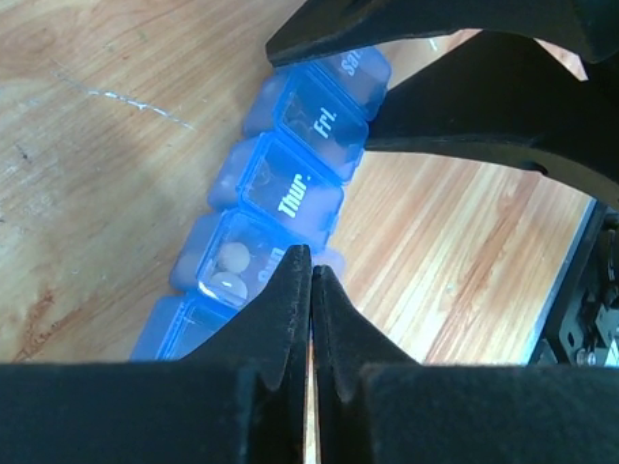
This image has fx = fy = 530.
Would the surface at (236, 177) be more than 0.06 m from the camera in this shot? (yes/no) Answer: Yes
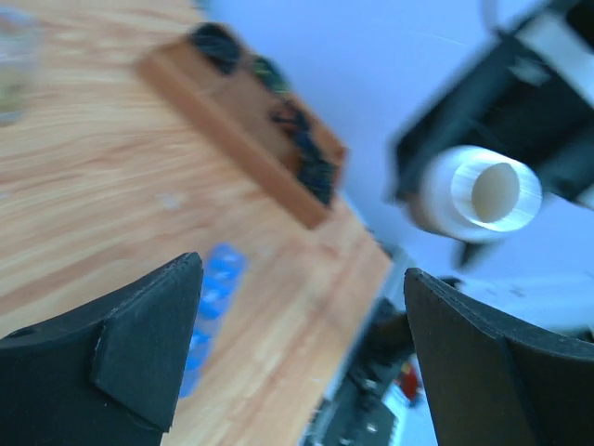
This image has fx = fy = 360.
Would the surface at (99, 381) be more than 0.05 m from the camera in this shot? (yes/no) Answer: Yes
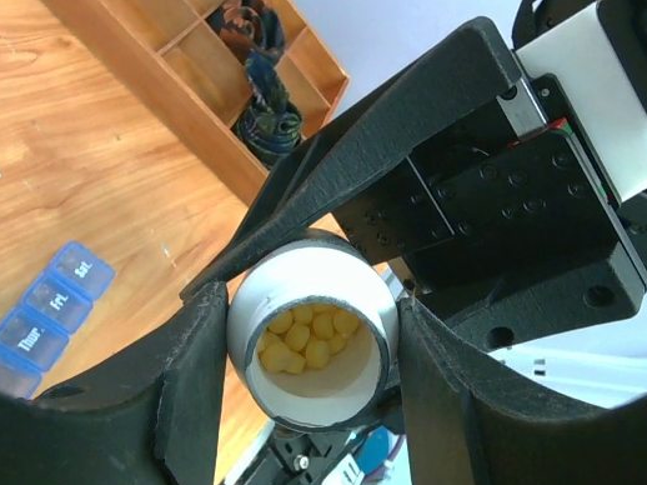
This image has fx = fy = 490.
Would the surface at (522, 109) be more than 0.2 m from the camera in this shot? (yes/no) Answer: No
